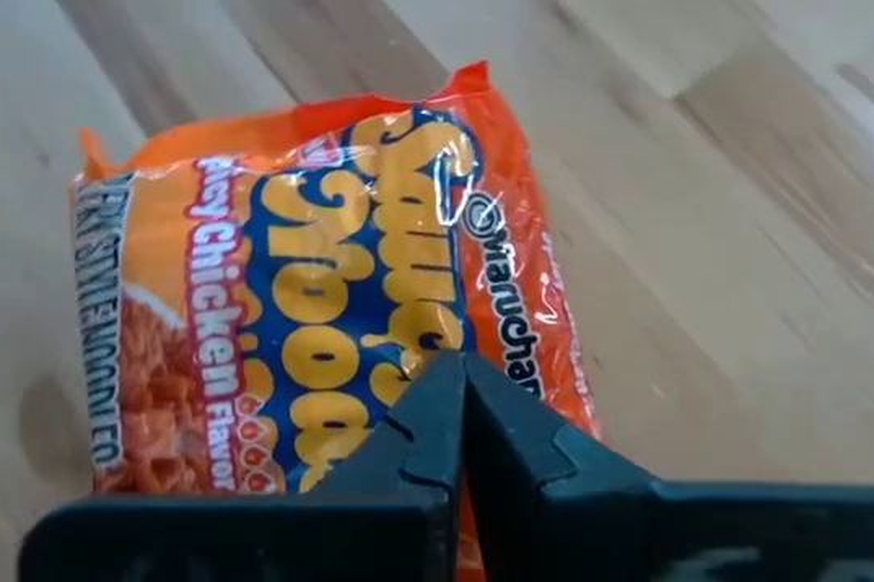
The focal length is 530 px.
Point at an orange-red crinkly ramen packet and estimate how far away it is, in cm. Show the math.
Pixel: (311, 239)
Endpoints: (81, 332), (551, 249)
Size in the image = sqrt((551 - 81)**2 + (332 - 249)**2) = 477 px
Actual size ~ 10.0 cm
Distance = focal length * actual size / size in the image = 530 * 10.0 / 477 = 11.1 cm
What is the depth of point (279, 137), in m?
0.127
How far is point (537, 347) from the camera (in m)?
0.109
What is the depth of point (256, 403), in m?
0.101
